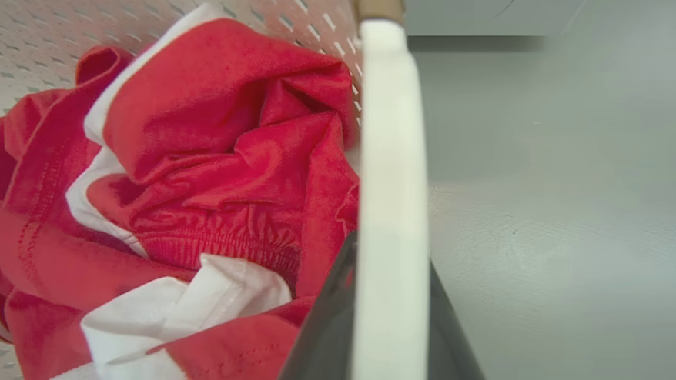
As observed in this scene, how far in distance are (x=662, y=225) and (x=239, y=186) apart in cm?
20.5

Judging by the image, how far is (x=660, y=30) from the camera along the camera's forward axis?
17.9 centimetres

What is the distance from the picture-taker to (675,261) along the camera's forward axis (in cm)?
16.3

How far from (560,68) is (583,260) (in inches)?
4.04

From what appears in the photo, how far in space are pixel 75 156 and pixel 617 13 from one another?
0.28m

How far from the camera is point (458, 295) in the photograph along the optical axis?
19.8 centimetres

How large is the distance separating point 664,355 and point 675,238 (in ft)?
0.19

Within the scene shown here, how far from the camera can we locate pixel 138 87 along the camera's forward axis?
0.567ft

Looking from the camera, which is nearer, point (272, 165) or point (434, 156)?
point (272, 165)

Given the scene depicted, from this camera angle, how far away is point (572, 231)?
0.18 meters

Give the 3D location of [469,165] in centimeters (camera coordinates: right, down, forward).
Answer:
(7.2, -1.4, 20.4)

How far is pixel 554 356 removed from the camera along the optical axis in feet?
0.58

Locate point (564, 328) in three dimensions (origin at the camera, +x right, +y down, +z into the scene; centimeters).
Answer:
(11.7, 7.1, 17.6)

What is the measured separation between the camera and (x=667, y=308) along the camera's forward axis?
0.527 feet

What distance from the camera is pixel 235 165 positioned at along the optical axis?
174 millimetres

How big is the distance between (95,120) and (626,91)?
0.25 meters

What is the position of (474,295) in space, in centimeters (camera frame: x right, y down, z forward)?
(7.4, 5.7, 19.5)

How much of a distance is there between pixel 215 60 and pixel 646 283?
0.743 ft

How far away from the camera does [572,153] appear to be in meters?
0.19
